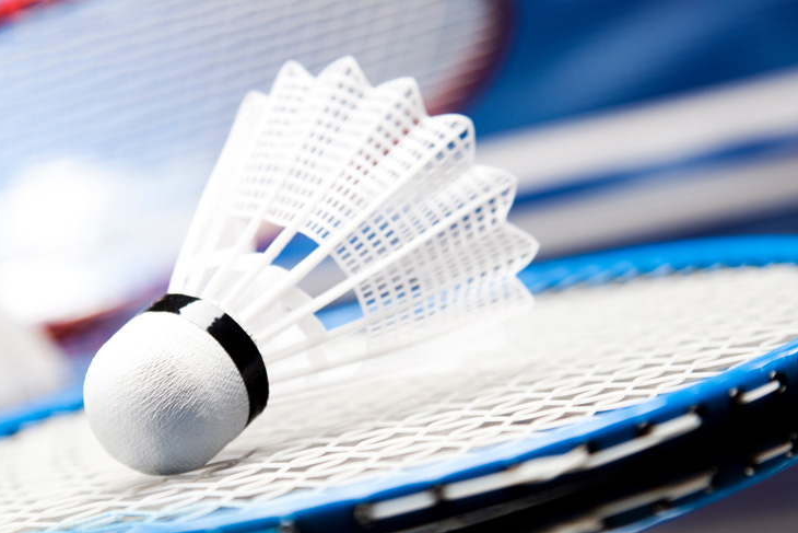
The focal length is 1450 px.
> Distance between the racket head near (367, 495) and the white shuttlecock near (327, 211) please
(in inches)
Estimated: 3.2in.
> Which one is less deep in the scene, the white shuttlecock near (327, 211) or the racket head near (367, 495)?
The racket head is closest.
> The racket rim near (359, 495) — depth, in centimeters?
The depth is 19.4cm.
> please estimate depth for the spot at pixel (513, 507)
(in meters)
The spot at pixel (513, 507) sits about 0.203m away.
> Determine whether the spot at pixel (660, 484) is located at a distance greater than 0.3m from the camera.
No.
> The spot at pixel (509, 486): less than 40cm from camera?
Yes.
